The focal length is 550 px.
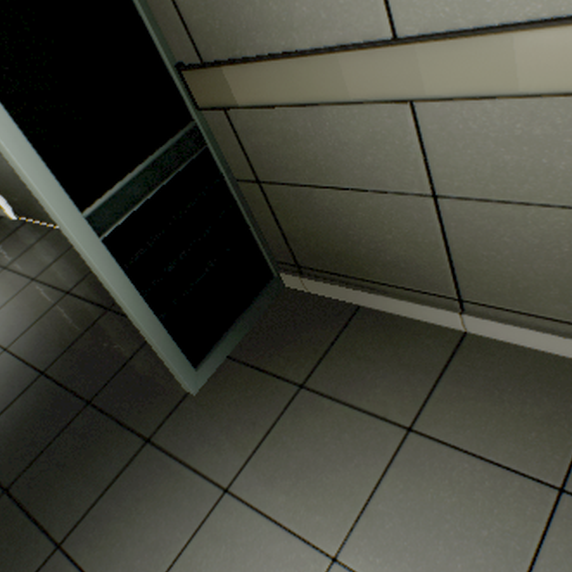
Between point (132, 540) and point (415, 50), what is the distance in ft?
6.22

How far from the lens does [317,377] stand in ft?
7.52

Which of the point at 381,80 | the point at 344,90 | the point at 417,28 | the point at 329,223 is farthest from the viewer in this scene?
the point at 329,223

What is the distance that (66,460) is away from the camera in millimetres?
2477

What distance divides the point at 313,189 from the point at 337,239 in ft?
0.83

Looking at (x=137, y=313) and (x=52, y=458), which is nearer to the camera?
(x=137, y=313)

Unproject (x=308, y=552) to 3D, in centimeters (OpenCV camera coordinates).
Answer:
(7, 84, 178)

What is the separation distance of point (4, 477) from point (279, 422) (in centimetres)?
135

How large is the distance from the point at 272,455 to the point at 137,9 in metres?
1.70

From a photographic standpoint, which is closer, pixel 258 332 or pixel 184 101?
pixel 184 101

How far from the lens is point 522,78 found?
1.31 m

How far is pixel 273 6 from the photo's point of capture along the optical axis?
164cm

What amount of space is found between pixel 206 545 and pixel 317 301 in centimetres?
116

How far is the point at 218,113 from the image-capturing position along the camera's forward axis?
2159mm

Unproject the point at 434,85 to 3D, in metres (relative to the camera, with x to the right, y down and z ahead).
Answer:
(0.39, -0.53, 1.46)

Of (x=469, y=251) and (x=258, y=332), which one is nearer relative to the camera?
(x=469, y=251)

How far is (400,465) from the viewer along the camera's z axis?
6.18ft

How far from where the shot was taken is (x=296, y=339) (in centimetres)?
250

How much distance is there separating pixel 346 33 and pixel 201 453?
1623 millimetres

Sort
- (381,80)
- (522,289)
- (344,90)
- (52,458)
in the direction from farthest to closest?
(52,458)
(522,289)
(344,90)
(381,80)

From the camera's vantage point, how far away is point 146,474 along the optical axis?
2255mm

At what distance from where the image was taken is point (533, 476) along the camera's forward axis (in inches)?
67.0

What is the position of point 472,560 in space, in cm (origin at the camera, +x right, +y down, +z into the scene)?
(53, 78, 160)
